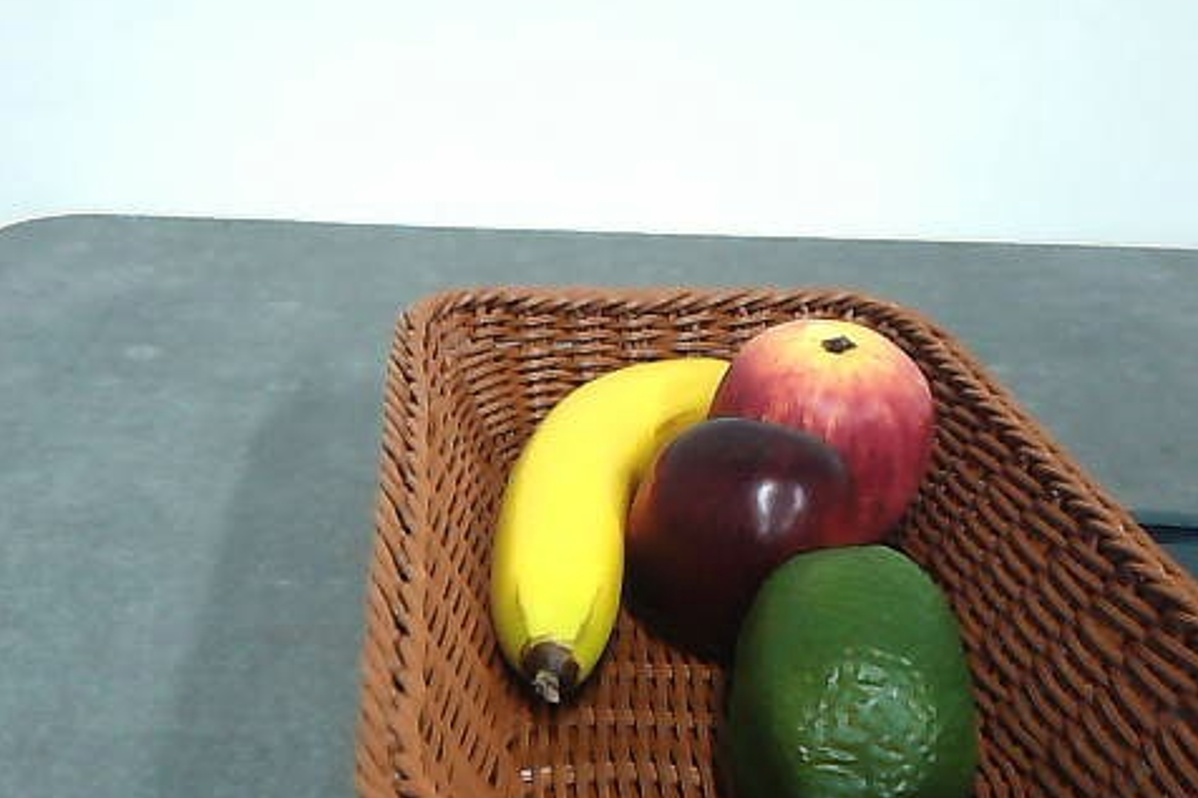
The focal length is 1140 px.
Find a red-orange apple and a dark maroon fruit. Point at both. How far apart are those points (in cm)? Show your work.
Red-orange apple: pixel (834, 406), depth: about 33.9 cm
Dark maroon fruit: pixel (733, 517), depth: about 30.8 cm
Difference in the image plane: about 5.0 cm
Depth difference = 33.9 - 30.8 = 3.1 cm
Total distance = sqrt(difference in the image plane^2 + depth difference^2) = sqrt(5.0^2 + 3.1^2) = 5.9 cm
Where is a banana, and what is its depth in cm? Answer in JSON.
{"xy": [577, 517], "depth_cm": 32.3}
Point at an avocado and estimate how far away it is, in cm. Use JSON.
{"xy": [851, 696], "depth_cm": 24.4}
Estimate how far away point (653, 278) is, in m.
0.660
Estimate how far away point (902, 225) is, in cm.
73.3
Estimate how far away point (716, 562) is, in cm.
31.2
